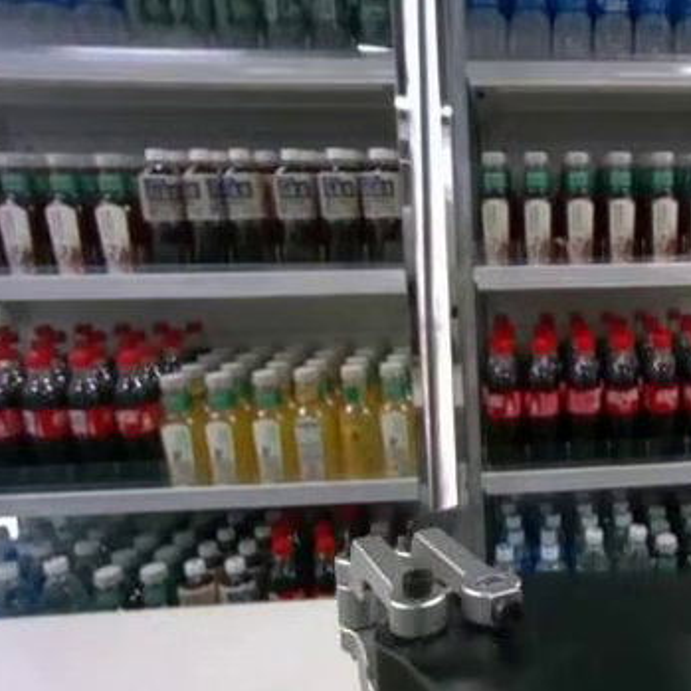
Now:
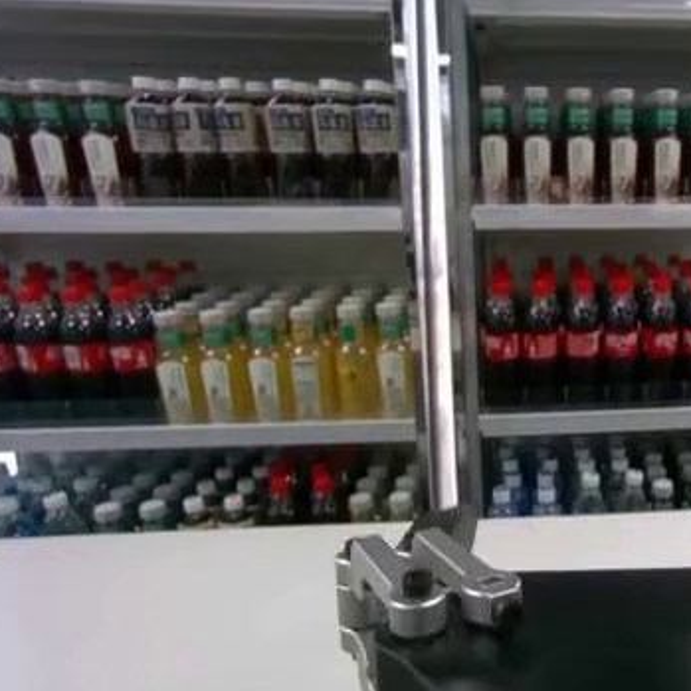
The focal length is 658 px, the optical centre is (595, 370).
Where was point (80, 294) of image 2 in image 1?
[88, 358]
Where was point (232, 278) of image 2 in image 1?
[238, 339]
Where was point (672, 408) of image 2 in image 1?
[674, 463]
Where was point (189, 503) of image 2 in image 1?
[190, 566]
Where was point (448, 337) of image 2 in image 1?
[450, 391]
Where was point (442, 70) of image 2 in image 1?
[445, 137]
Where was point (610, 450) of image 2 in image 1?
[613, 504]
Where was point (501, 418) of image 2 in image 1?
[504, 476]
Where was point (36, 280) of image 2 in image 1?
[46, 344]
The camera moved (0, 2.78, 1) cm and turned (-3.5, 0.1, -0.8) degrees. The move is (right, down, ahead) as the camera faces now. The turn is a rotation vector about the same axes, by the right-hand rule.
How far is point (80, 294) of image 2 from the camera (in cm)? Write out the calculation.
Same point in image 1: (88, 358)
Lens distortion: too large to triangulate
Estimated depth ≈ 107.8 cm
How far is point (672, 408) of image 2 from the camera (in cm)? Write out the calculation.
Same point in image 1: (674, 463)
Lens distortion: small
Corrected for the turn = (674, 463) rotated by (3.5, -0.1, 0.8) degrees = (671, 423)
Parallax in y = 423 - 408 = 15 px
Pixels from centre = 423 - 370 = 53 px
Depth = (focal length · move down - pixels from centre · move ahead) / parallax = (658 · 2.78 - 53 · 1) / 15 = (1829.24 - 53) / 15 = 1776.24 / 15 = 118.4 cm
